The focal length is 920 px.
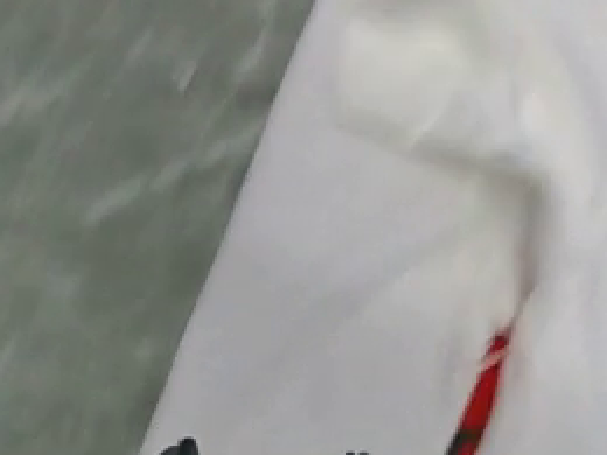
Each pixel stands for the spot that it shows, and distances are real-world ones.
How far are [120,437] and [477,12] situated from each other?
0.240m

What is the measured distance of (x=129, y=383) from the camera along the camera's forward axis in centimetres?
32.8

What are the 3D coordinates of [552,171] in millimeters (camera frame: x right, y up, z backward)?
(113, 24, -421)

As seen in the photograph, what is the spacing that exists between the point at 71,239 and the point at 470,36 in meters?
0.198

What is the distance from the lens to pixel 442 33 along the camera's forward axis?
0.408 metres

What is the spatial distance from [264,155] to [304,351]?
78 mm

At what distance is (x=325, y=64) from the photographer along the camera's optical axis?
382 millimetres

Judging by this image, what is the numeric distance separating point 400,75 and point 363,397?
0.447 ft

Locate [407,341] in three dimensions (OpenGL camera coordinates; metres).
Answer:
(0.043, -0.047, -0.373)

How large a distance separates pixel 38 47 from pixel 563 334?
0.819 feet

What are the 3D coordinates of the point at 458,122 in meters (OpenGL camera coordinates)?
(0.067, 0.044, -0.404)

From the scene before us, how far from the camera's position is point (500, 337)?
0.393 m

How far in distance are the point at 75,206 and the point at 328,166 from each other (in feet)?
0.337

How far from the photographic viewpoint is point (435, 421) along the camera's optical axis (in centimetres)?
37.1

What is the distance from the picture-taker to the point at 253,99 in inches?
14.44

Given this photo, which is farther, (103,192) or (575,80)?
(575,80)

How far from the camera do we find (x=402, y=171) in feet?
1.278

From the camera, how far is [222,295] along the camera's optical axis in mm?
348

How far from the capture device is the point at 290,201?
14.41 inches
